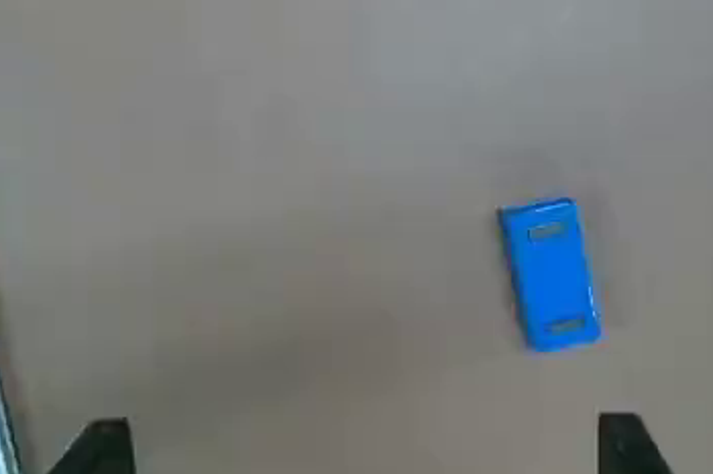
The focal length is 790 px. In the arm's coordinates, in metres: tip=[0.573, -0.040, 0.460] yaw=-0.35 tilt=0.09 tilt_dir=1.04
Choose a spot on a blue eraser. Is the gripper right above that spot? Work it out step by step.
Blue eraser: pixel (542, 232)
Spot straight below the gripper: (398, 197)
Error right in the image ≈ 0.105 m
Error up in the image ≈ -0.025 m
Image right, in the arm's axes = (cos(yaw), sin(yaw)) = (cos(-0.35), sin(-0.35)) = (0.939, -0.343)
Image up, in the arm's axes = (-sin(yaw), cos(yaw)) = (0.343, 0.939)
Move = error right × image right + error up × image up = 0.105 × (0.939, -0.343) + (-0.025) × (0.343, 0.939) = (0.090, -0.059) m
Target = tip + move = (0.573, -0.040) + (0.090, -0.059) = (0.663, -0.099) m
Length of the move = √(0.090² + (-0.059)²) = 0.108 m
Lined up (within 0.02 m)? 0.108 ≥ 0.02, so no
